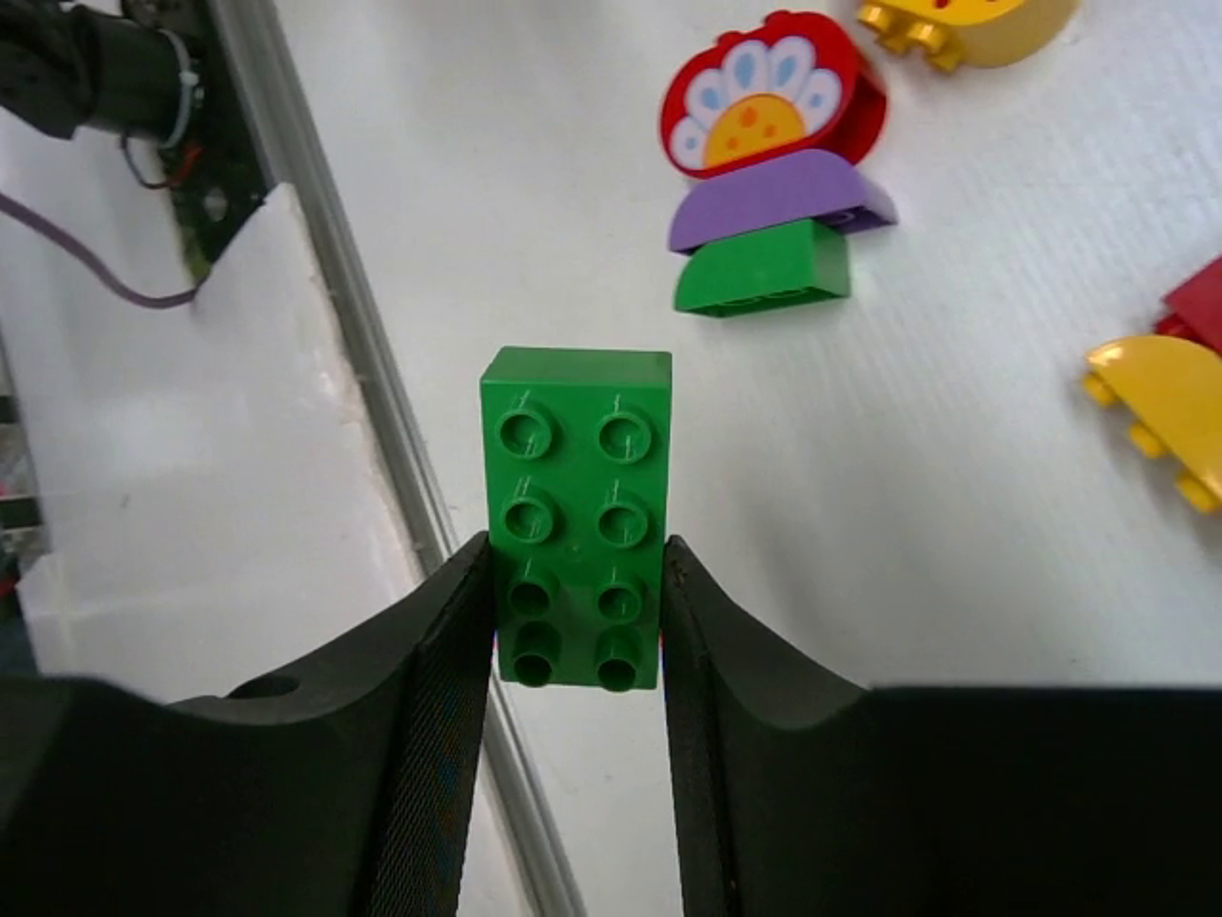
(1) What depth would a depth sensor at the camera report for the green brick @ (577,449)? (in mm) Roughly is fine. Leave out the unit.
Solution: 124
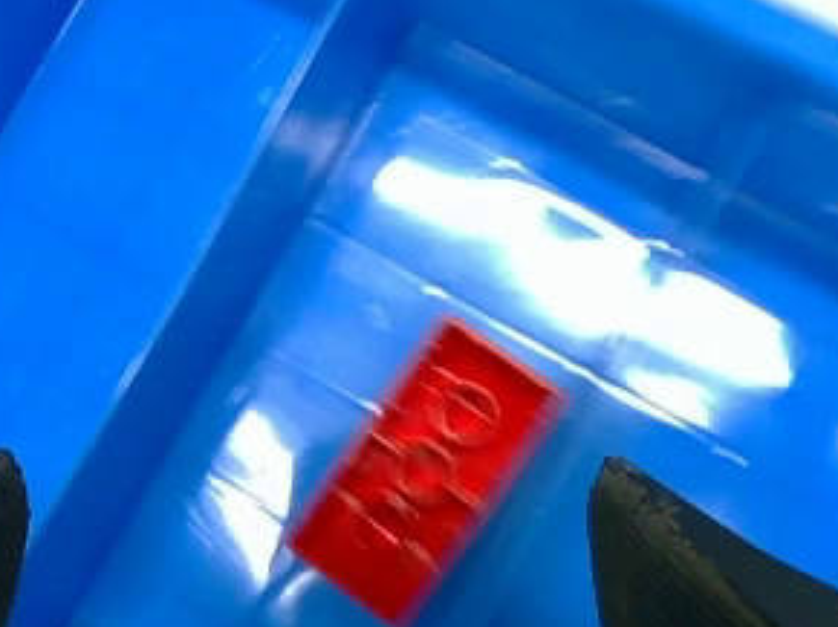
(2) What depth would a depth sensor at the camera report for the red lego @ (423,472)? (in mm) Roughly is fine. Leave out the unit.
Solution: 250
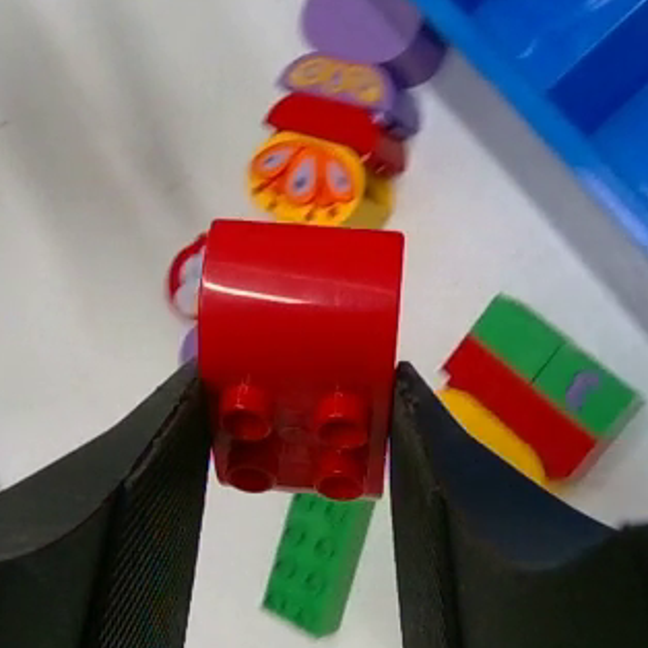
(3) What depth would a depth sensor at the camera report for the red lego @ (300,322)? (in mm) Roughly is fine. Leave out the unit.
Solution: 129
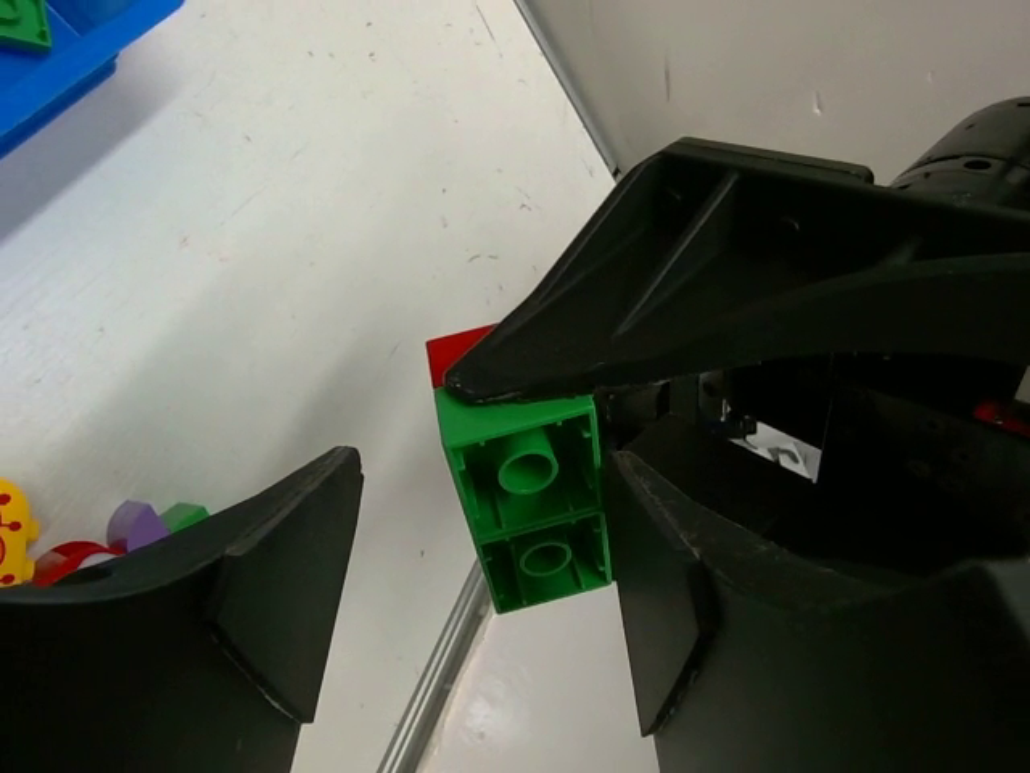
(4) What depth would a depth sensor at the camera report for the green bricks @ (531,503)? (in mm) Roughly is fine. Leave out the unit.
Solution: 148
